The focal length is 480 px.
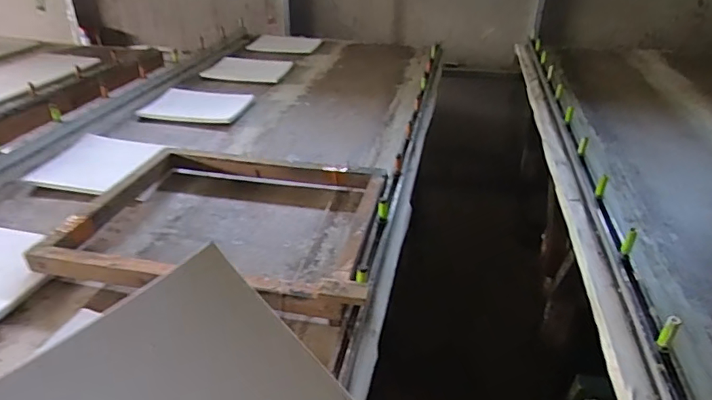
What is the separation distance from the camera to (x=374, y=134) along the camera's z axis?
48.87 inches

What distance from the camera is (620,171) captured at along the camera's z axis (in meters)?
1.048

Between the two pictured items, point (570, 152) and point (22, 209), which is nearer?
point (22, 209)

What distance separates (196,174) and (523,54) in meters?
1.366

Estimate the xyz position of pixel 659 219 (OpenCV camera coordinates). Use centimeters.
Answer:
(56.2, 3.6, 89.5)

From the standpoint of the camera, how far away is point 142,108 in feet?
4.508

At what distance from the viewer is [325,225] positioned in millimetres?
894

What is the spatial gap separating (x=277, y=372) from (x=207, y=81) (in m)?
1.392

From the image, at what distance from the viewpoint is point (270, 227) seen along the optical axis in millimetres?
893

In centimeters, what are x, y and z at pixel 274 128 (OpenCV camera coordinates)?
(-21.5, -19.0, 128.3)

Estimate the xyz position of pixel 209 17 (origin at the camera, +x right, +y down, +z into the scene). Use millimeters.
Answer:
(-771, -964, 2549)

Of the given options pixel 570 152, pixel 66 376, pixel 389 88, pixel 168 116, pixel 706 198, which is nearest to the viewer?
pixel 66 376

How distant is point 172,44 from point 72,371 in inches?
104.26

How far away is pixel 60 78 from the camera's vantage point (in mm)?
1659

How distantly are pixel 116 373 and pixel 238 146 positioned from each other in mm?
882

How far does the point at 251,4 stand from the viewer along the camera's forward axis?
2.444m

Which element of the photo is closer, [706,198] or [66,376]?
[66,376]

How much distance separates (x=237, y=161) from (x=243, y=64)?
2.706ft

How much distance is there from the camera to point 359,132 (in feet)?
4.118

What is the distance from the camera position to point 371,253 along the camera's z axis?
771mm

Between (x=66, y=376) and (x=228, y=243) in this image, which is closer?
(x=66, y=376)

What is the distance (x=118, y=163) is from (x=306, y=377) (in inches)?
36.71

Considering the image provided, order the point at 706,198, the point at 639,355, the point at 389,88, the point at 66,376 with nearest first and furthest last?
the point at 66,376
the point at 639,355
the point at 706,198
the point at 389,88
